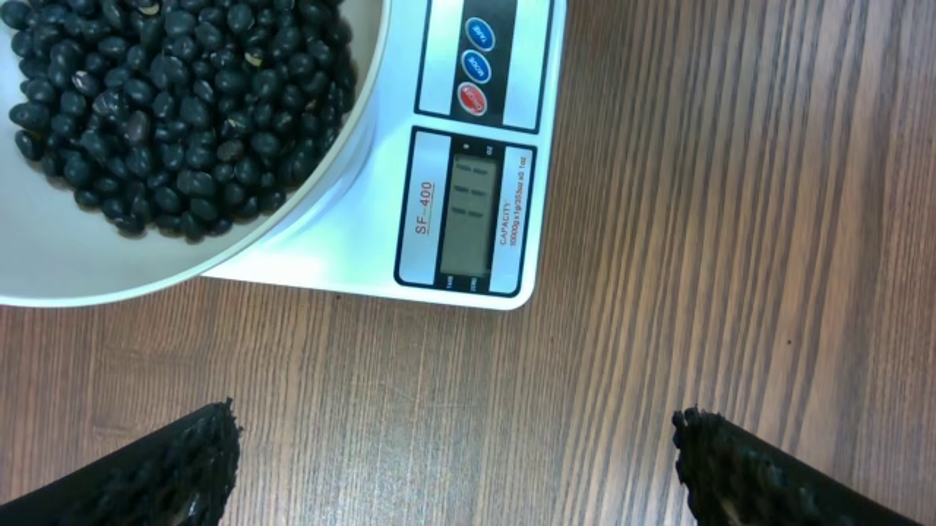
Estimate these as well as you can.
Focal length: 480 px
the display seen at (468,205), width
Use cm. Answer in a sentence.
The width of the display seen at (468,205) is 2.0 centimetres.
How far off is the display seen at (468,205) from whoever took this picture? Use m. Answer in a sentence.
The range from the camera to the display seen at (468,205) is 0.205 metres.
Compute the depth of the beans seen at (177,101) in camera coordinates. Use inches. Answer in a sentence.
From where the picture was taken, the beans seen at (177,101) is about 6.5 inches away.
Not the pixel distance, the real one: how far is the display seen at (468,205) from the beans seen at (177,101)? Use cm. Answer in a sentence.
The straight-line distance between the display seen at (468,205) and the beans seen at (177,101) is 11.4 centimetres.
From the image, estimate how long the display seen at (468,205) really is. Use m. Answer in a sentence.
The overall length of the display seen at (468,205) works out to 0.052 metres.
